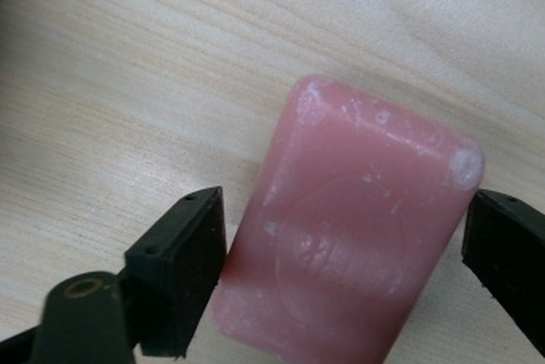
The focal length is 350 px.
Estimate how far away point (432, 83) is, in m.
0.105
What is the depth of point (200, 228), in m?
0.073
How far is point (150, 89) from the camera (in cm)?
11.0
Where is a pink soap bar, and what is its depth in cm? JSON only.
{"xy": [372, 174], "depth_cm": 8.2}
